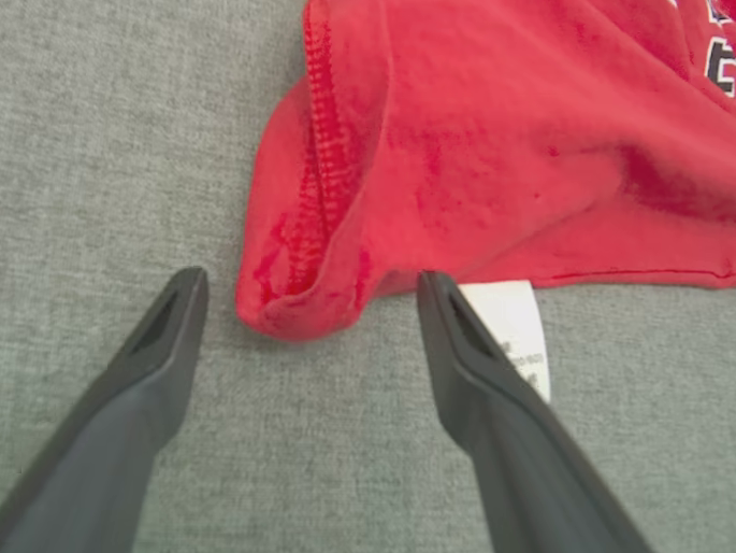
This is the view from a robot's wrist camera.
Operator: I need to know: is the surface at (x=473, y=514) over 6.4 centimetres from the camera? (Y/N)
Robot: Y
